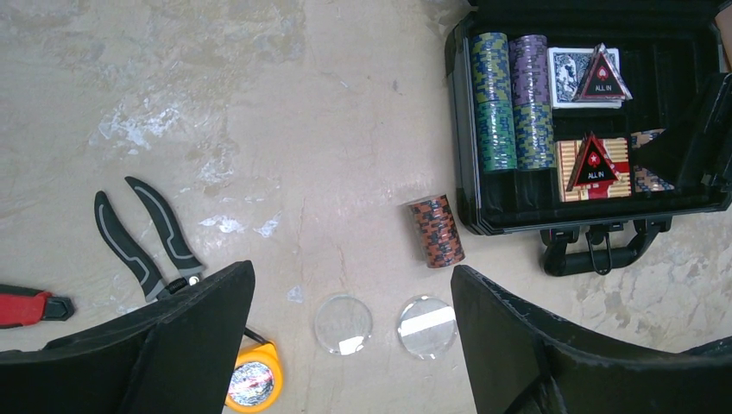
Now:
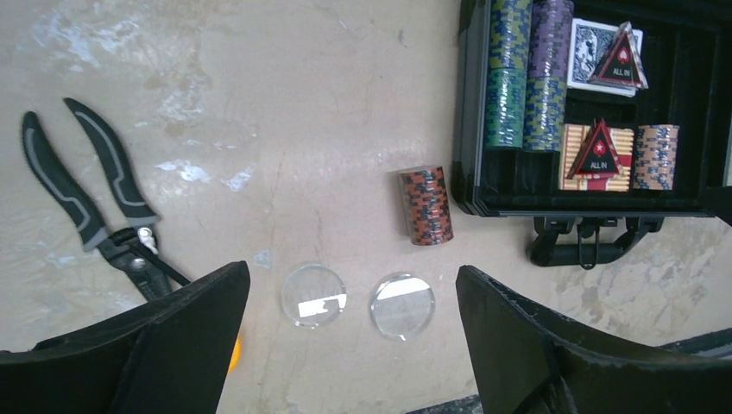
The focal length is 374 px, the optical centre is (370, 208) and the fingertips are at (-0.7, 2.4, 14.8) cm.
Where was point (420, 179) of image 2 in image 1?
[427, 208]
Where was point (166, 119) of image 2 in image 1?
[204, 183]
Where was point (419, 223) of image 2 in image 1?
[431, 248]
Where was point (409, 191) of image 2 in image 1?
[418, 219]
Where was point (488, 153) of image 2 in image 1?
[487, 177]
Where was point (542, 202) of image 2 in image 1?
[545, 215]
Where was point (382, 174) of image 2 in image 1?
[393, 208]
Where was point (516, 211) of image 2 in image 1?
[521, 227]
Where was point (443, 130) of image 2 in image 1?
[444, 162]
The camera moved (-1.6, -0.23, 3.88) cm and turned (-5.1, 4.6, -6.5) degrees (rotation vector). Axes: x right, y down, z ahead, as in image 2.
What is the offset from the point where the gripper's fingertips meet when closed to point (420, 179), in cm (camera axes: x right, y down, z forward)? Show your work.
Same point in image 1: (427, 208)
Lens distortion: small
With the camera's turn undone = (427, 208) rotated by (5.1, -4.6, 6.5) degrees = (398, 180)
Parallax in x = 398 - 420 = -22 px
Pixels from centre = 398 - 370 = 28 px
Depth = (focal length × move right - pixels from centre × move ahead) / parallax = (374 × (-1.6) - 28 × 3.88) / (-22) = (-598.4 - 108.64) / (-22) = -707.04 / (-22) = 32.1 cm
Right of the camera = (x - centre x) × depth / focal length = (420 - 370) × 32.1 / 374 = 4.3 cm
Down from the camera = (y - centre y) × depth / focal length = (179 - 208) × 32.1 / 374 = -2.5 cm
From the fingertips = (right, down, depth) - fingertips = (4.3, -2.5, 32.1) - (-0.7, 2.4, 14.8) = (5.0, -4.9, 17.3) cm
Between the fingers? no
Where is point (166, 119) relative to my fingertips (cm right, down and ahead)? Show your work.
Same point in image 1: (204, 183)
Lens distortion: small
With the camera's turn undone = (204, 183) rotated by (5.1, -4.6, 6.5) degrees = (170, 126)
Parallax in y = 126 - 119 = 7 px, too small to triangulate
Depth ≈ 29.0 cm
Right of the camera ≈ -16.0 cm
Down from the camera ≈ -7.0 cm
From the fingertips = (right, down, depth) - fingertips = (-16.0, -7.0, 29.0) - (-0.7, 2.4, 14.8) = (-15.3, -9.4, 14.2) cm
Between the fingers? no
